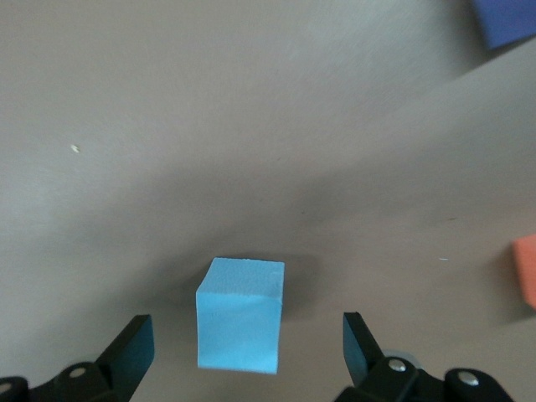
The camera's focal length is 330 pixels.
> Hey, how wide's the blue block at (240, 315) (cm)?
5.3 cm
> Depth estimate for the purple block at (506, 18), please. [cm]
19.6 cm
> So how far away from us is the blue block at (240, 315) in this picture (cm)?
20.3 cm
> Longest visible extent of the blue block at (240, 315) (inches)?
3.1 in
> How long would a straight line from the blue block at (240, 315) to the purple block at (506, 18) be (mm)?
244 mm
